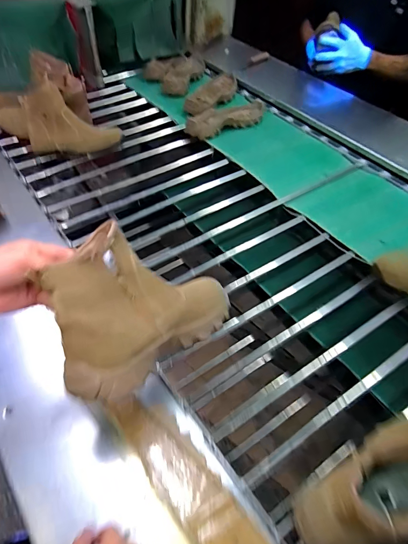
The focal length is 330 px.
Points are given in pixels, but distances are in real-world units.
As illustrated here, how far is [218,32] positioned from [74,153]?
83.2cm

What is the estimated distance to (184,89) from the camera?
46.10 inches

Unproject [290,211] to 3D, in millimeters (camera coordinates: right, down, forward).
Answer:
(208, -142, 855)

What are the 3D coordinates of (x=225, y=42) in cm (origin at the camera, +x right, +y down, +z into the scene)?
(7.4, -85.9, 136.8)

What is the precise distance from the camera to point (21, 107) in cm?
86.8

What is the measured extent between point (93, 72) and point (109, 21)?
0.882ft

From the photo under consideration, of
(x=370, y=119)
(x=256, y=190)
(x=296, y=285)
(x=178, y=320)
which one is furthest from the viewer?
(x=370, y=119)

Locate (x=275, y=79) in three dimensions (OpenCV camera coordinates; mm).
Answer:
(246, -672, 1279)

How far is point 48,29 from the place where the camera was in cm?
105.9

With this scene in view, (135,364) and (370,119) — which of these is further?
(370,119)

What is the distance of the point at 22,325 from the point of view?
673mm

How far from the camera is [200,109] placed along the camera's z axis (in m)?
1.079

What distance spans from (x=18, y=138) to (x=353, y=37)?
42.42 inches

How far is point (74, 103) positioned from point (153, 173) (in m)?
0.293

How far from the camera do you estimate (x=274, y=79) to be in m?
1.279

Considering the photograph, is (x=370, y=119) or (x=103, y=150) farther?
(x=370, y=119)

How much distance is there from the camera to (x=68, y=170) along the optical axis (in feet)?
2.959

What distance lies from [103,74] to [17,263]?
1160 mm

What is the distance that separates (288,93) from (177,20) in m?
0.449

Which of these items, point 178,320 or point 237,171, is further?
point 237,171

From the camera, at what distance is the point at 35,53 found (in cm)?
94.3

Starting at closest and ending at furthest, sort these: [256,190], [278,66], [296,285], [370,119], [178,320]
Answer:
[178,320] < [296,285] < [256,190] < [370,119] < [278,66]

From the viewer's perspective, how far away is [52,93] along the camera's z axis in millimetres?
828
